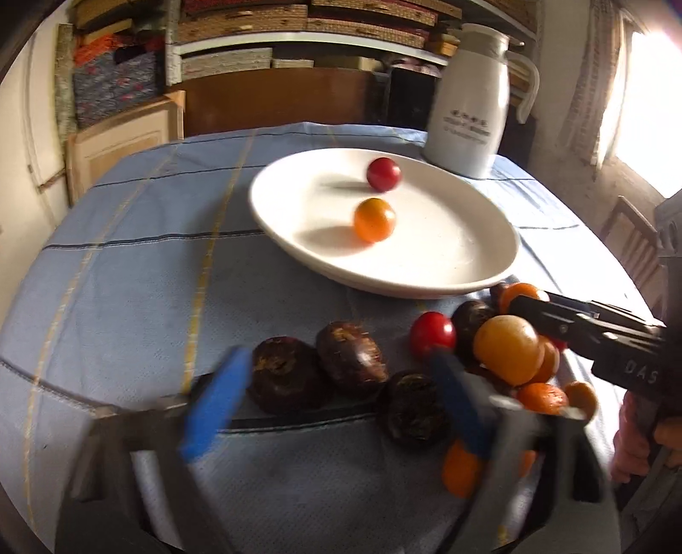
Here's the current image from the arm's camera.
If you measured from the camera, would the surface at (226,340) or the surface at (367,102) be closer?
surface at (226,340)

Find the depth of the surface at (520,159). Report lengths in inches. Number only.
45

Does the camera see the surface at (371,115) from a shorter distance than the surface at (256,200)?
nope

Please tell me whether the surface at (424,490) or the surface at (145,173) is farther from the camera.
surface at (145,173)

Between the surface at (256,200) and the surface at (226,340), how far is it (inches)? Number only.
4

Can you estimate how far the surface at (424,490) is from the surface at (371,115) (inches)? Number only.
50

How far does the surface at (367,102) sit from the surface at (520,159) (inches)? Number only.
38

